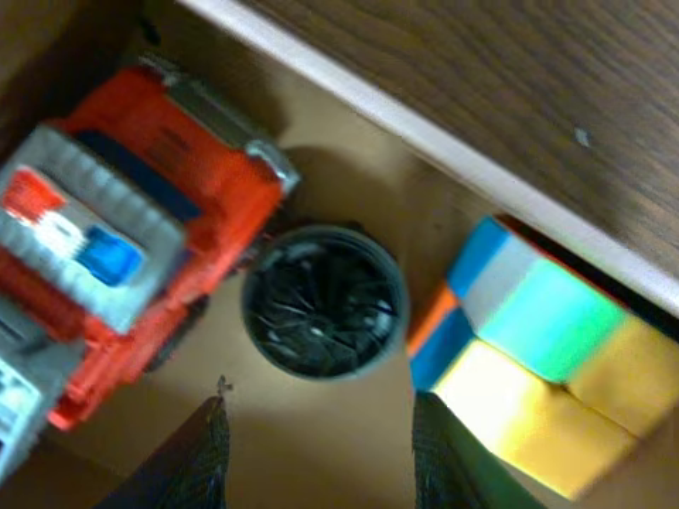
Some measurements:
[request] How far to the side of the end effector does the black ribbed disc lie (mm)?
[reply] right 5 millimeters
[request] For the TCP to reach the multicoloured cube, what translation is needed in the TCP frame?
(A) right 59 millimeters, up 5 millimeters, forward 19 millimeters
(B) left 59 millimeters, up 5 millimeters, forward 19 millimeters
[reply] (A)
[request] gap between jaw tips and the red toy truck?
(A) 53 millimeters
(B) 32 millimeters
[reply] (A)
[request] Give the along-axis distance from the fingertip plane to the black ribbed disc.
(A) 50 millimeters
(B) 103 millimeters
(C) 72 millimeters
[reply] (A)
